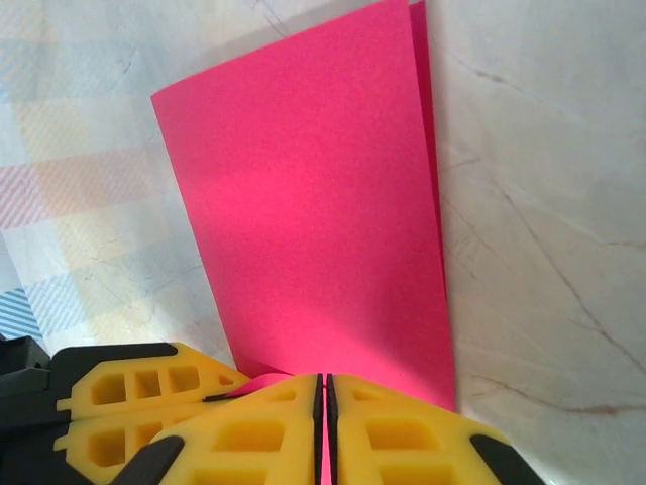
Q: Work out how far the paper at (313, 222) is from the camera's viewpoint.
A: Approximately 0.10 m
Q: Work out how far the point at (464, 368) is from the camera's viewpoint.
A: Approximately 0.09 m
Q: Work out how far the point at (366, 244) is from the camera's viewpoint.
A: Approximately 0.09 m
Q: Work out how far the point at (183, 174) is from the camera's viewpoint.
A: Approximately 0.14 m
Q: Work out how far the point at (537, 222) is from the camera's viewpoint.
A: Approximately 0.07 m
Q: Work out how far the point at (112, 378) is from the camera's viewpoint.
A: Approximately 0.13 m
